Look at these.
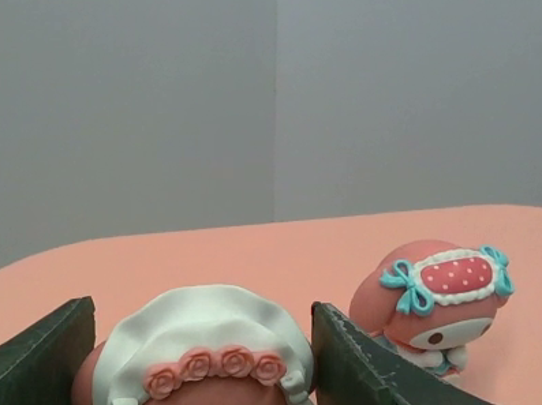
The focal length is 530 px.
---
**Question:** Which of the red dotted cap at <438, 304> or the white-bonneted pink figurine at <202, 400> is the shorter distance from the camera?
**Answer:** white-bonneted pink figurine

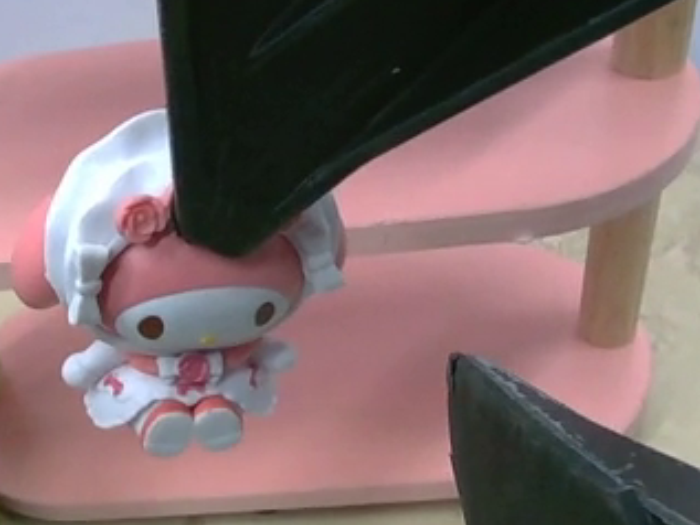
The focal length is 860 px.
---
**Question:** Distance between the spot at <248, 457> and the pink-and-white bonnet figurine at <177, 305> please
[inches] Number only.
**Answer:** 12.8

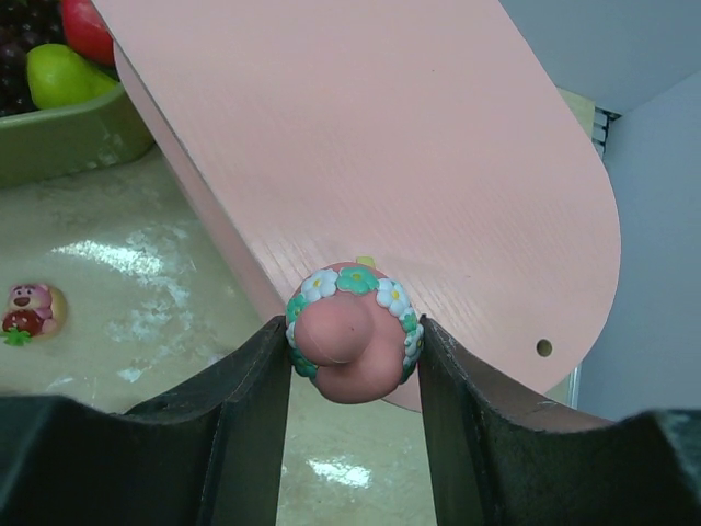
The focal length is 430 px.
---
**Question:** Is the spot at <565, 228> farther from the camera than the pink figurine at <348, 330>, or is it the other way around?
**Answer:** spot at <565, 228>

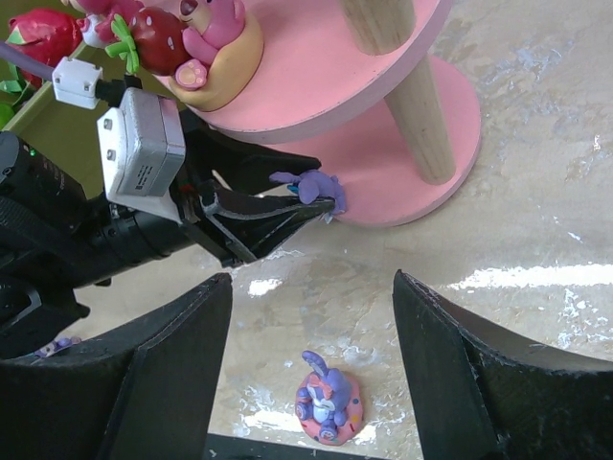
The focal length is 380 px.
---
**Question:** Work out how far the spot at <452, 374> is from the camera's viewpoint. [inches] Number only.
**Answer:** 3.4

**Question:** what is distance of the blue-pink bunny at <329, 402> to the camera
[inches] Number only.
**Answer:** 11.4

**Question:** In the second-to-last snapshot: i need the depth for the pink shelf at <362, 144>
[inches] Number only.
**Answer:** 7.7

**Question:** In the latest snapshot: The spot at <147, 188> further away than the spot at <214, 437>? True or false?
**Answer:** false

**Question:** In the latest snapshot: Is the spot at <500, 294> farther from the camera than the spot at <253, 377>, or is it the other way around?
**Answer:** spot at <253, 377>

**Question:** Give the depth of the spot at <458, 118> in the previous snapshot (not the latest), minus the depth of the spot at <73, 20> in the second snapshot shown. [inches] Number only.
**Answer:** -19.0

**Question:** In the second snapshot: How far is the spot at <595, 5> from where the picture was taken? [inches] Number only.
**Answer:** 4.0

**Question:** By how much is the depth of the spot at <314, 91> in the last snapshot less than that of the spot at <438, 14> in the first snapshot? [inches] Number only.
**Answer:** 19.0

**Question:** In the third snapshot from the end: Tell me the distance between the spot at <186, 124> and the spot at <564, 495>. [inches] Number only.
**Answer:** 2.6

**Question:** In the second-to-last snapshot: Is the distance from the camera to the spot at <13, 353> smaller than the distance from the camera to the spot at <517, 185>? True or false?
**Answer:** false

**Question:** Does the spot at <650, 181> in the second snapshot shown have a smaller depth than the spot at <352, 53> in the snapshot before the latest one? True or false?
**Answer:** false

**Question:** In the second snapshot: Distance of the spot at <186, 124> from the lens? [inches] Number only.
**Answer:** 4.6

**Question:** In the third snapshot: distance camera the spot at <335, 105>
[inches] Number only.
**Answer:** 7.7

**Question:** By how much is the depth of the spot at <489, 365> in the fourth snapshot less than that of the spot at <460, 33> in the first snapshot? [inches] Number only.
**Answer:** 23.5

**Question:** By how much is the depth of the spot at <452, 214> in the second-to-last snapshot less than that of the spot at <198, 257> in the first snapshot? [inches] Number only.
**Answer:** 3.0

